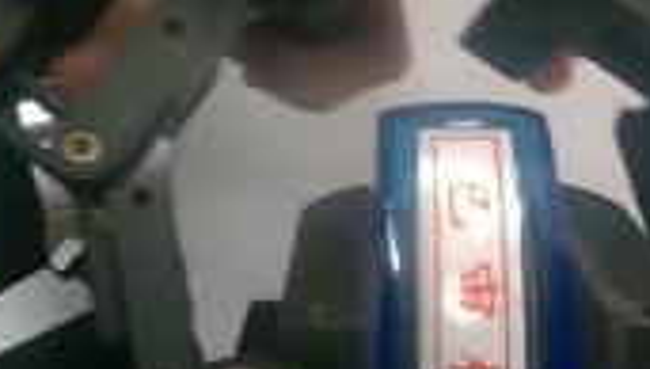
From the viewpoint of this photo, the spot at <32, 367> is 31.6 cm away.
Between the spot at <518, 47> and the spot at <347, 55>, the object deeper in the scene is the spot at <347, 55>.
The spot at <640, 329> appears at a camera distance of 7.1 cm.
